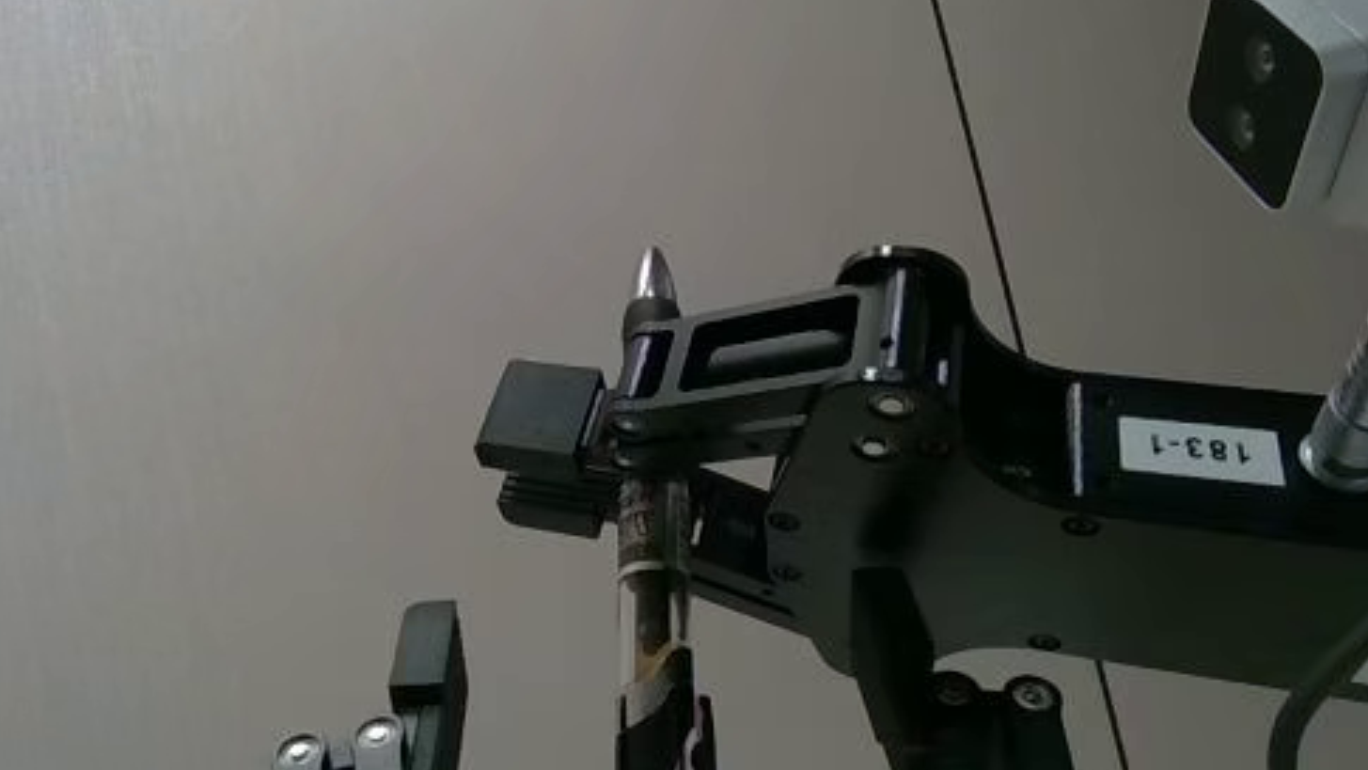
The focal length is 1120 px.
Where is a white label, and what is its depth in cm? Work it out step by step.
Position in the image: (1186, 444)
Opposite edges: (1121, 443), (1281, 459)
Apparent span = sqrt((1281 - 1121)**2 + (459 - 443)**2) = 161 px
True span ~ 2.3 cm
Depth = focal length * true span / apparent span = 1120 * 2.3 / 161 = 16.0 cm
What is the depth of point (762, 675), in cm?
42.3
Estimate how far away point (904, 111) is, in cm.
51.4
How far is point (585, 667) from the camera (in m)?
0.392
